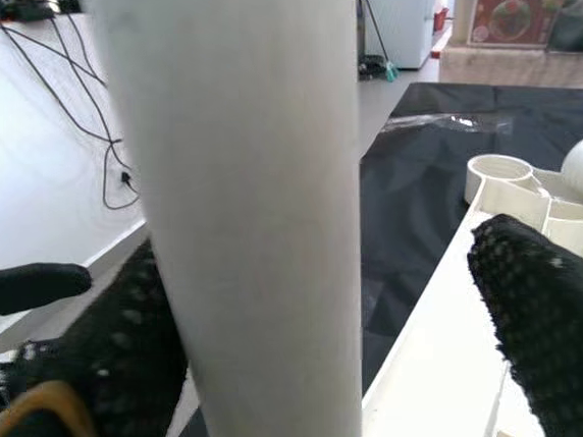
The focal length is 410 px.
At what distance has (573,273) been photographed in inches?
2.72

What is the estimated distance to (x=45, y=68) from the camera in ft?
3.743

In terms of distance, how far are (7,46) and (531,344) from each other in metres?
1.313

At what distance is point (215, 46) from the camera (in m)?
0.047

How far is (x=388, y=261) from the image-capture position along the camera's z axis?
1.015 ft

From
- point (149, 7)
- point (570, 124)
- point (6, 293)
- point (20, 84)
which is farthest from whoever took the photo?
point (20, 84)

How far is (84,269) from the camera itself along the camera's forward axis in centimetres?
24.6

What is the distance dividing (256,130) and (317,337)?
0.117ft

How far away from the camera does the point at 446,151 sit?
0.466 m

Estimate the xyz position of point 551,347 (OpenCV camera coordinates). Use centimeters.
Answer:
(4.4, 2.2, 6.8)

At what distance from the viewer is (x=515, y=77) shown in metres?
0.961

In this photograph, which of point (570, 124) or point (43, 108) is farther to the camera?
point (43, 108)

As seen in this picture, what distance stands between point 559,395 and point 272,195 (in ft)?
0.189

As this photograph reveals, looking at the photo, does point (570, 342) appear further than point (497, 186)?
No

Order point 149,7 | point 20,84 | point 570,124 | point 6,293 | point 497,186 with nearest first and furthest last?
point 149,7
point 6,293
point 497,186
point 570,124
point 20,84

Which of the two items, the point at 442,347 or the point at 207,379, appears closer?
the point at 207,379

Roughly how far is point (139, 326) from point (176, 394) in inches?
0.62

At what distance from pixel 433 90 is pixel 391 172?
33.4cm

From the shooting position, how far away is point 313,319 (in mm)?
65

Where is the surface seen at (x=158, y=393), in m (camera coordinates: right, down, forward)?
(-0.020, 0.027, 0.064)

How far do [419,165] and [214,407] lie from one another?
40.4 centimetres

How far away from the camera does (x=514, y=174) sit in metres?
0.348

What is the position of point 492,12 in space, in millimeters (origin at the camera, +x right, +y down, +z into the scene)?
(476, -487, 944)
